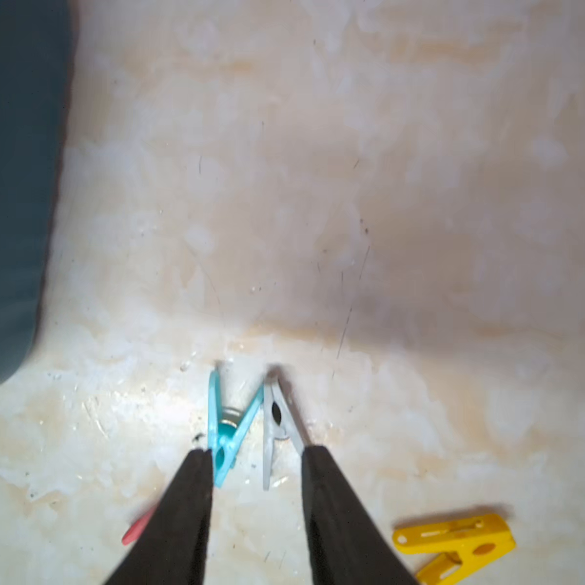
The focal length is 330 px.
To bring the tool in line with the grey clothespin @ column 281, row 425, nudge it right.
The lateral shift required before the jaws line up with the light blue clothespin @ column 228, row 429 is 0.7 in left.
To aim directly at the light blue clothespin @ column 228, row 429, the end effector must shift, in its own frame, down.
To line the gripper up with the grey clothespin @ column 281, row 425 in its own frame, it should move 0.5 in right and 2.1 in down.
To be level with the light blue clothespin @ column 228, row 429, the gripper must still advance 2.6 in.
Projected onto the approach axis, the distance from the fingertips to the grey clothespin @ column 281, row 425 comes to 2.6 in.
